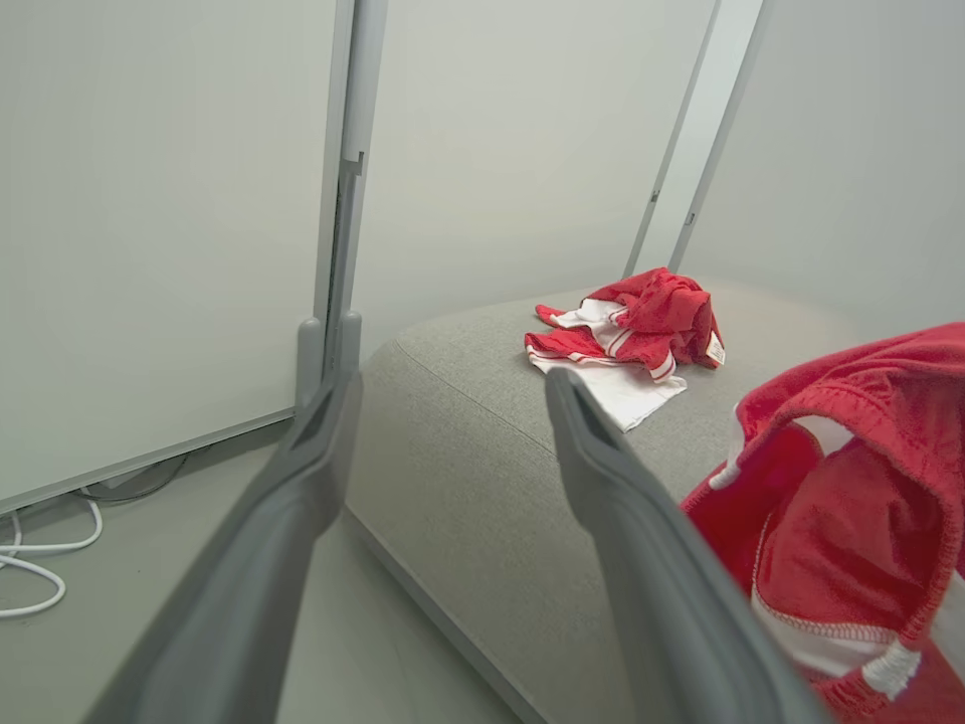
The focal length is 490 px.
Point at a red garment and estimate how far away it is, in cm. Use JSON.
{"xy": [660, 310], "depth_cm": 46.7}
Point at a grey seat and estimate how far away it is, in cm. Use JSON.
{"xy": [455, 499], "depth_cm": 45.9}
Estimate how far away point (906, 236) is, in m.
1.14
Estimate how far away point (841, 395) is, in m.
0.18
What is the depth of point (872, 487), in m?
0.19
